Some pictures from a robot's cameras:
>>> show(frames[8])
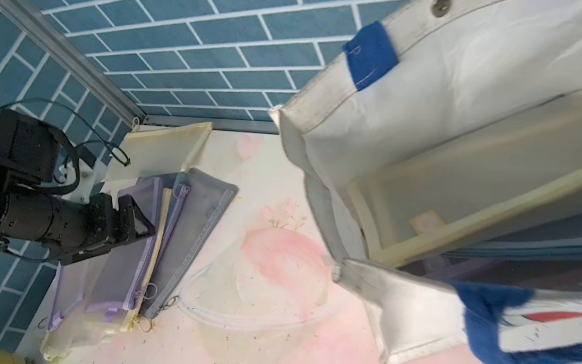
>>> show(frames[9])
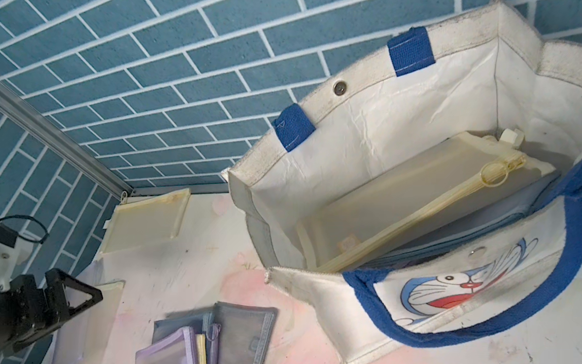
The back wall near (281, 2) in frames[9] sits 16.2 inches from the camera.
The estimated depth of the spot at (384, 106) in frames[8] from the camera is 12.3 inches.
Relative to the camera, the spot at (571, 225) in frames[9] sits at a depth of 10.2 inches.
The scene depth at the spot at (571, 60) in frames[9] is 10.9 inches.
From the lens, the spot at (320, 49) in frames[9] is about 17.4 inches away.
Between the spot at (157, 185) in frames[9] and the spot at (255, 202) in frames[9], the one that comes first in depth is the spot at (255, 202) in frames[9].
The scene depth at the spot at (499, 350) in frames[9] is 14.5 inches.
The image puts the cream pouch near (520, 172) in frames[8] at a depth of 11.0 inches.
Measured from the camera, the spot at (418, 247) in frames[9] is 12.5 inches away.
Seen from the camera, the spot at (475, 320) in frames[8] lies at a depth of 6.4 inches.
